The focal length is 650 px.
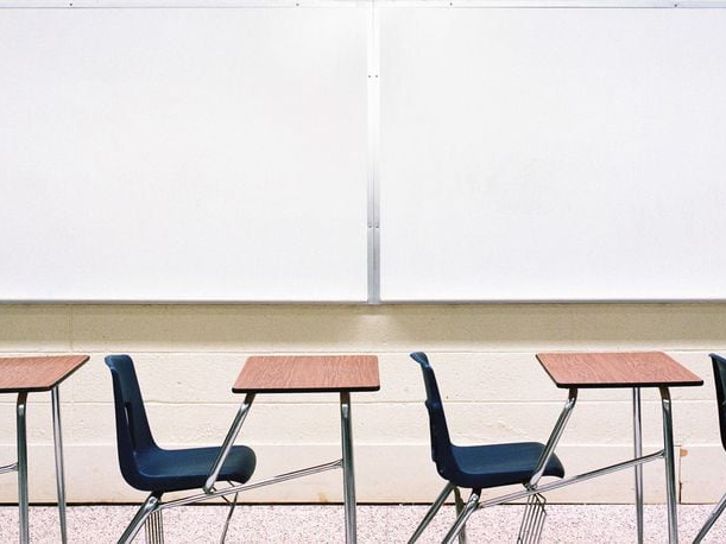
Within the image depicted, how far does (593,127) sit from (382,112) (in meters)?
0.90

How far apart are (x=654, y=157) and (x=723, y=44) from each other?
0.56 m

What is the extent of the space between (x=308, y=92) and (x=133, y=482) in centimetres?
167

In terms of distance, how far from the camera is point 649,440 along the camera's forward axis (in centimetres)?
283

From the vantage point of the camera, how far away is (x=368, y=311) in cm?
283

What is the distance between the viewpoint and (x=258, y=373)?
2048 mm

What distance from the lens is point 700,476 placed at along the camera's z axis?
283 centimetres

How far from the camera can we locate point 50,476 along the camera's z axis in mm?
2898

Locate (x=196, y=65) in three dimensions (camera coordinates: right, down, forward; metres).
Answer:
(-0.70, -0.87, 2.78)

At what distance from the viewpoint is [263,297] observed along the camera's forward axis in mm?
2806

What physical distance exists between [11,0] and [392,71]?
161cm

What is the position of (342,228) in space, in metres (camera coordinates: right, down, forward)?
(-0.08, -0.18, 2.78)

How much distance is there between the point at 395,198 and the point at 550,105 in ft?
2.52

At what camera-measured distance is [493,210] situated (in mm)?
2759

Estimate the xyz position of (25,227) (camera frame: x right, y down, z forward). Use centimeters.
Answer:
(-142, -19, 281)

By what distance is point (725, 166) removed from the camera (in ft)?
8.97

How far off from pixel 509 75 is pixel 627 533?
1.93 metres

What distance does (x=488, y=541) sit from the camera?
251 centimetres
